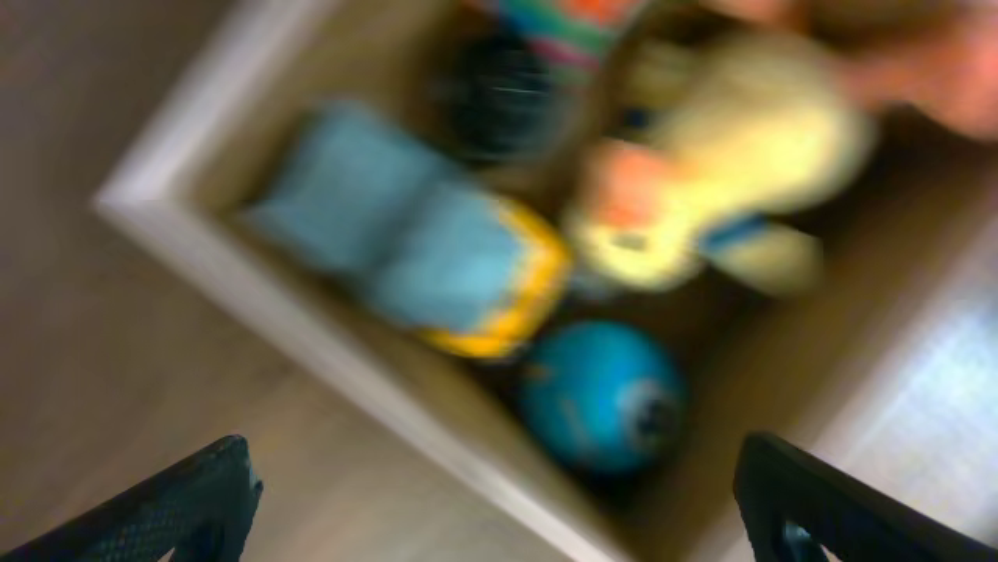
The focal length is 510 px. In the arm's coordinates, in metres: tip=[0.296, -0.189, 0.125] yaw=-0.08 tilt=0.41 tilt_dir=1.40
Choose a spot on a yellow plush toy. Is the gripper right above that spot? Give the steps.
Yellow plush toy: at (760, 141)
Where the gripper would land: (486, 344)
Offset right in the image: about 0.089 m
Offset up in the image: about 0.078 m
Image right, in the arm's axes = (cos(yaw), sin(yaw)) = (cos(-0.08), sin(-0.08)) = (0.997, -0.080)
Image up, in the arm's axes = (-sin(yaw), cos(yaw)) = (0.080, 0.997)
Move = offset right * image right + offset up * image up = 0.089 * (0.997, -0.080) + 0.078 * (0.080, 0.997) = (0.095, 0.071) m
New position = tip + move = (0.296, -0.189) + (0.095, 0.071) = (0.391, -0.118) m
Length of the move = sqrt(0.095^2 + 0.071^2) = 0.119 m
Lined up (within 0.02 m)? 0.119 >= 0.02, so no
